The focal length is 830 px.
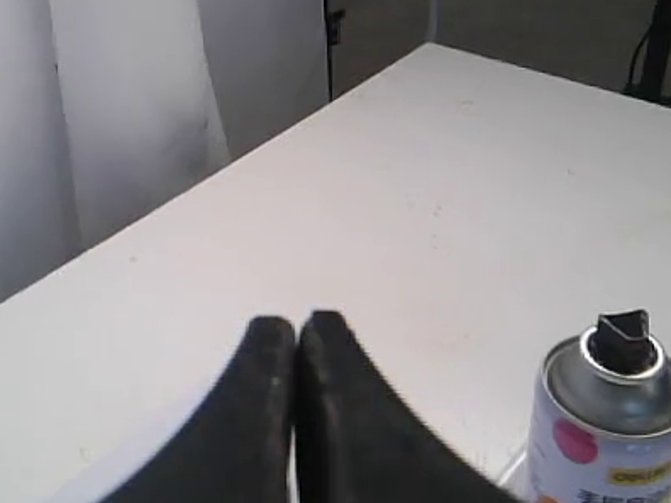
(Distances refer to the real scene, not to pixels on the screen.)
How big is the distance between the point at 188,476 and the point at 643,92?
147.5 cm

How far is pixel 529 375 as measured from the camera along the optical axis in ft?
1.742

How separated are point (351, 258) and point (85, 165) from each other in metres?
0.283

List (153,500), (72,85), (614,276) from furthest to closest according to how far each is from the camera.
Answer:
(72,85)
(614,276)
(153,500)

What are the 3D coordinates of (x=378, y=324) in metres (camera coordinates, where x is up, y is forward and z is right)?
(-0.049, 0.571, 0.029)

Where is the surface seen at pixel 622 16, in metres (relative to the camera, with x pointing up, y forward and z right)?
(0.760, 2.707, 0.923)

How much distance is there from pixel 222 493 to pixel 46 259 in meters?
0.746

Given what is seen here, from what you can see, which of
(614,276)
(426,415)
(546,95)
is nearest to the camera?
(426,415)

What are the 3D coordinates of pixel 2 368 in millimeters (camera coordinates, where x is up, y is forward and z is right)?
(-77, 553, -221)

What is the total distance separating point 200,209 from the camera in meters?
0.686

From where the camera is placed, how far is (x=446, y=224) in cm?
65.3

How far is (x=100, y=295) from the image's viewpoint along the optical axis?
60.6 centimetres

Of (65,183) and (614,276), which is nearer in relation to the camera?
(614,276)

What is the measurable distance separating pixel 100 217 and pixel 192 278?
210mm

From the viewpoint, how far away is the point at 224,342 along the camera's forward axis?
0.564 m

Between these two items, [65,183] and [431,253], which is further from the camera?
[65,183]

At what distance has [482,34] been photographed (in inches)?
105.40

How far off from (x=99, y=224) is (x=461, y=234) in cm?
35.4

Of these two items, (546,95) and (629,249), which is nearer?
(629,249)

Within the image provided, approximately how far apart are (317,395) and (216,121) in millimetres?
752

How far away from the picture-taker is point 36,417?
520mm

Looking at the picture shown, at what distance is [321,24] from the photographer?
3.161 feet

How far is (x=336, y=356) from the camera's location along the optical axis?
11.1 cm
